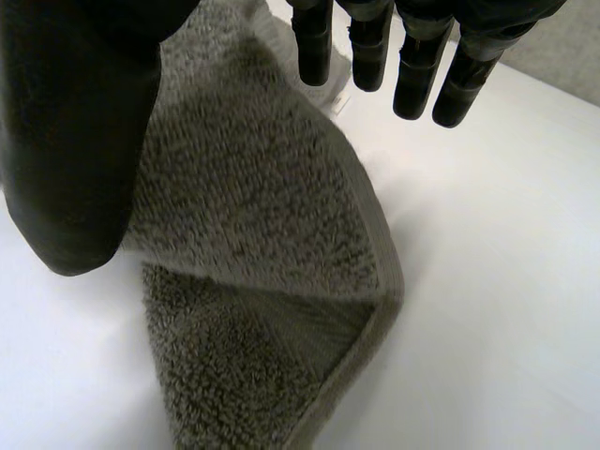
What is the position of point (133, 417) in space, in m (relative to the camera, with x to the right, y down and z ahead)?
(-0.059, 0.070, 0.132)

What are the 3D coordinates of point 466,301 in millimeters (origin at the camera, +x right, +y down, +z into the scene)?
(90, 42, 195)

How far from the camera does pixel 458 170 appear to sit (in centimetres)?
28.7

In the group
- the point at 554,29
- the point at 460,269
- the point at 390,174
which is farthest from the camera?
the point at 554,29

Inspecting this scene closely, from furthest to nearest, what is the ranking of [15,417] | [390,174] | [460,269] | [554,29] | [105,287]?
[554,29] → [390,174] → [460,269] → [105,287] → [15,417]

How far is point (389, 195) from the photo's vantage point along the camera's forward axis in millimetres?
251

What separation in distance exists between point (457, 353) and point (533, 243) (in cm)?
11.9

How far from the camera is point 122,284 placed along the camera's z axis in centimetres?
16.3

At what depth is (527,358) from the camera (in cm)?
17.8

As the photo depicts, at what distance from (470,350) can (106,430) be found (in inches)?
6.14

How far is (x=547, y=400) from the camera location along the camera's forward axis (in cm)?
16.5

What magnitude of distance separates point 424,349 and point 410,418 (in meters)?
0.03

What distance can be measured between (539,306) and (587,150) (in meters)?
0.28

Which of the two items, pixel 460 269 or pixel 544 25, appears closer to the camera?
pixel 460 269

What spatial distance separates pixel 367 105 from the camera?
33.6 centimetres

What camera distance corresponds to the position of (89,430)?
128mm

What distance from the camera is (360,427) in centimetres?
13.7

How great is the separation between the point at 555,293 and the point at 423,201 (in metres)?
0.09

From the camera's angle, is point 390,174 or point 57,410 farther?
point 390,174

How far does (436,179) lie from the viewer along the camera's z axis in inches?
10.69

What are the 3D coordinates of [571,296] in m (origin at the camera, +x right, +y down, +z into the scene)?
(0.162, 0.044, 0.215)

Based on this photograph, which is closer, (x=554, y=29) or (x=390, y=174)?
(x=390, y=174)

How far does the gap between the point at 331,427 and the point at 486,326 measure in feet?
0.32
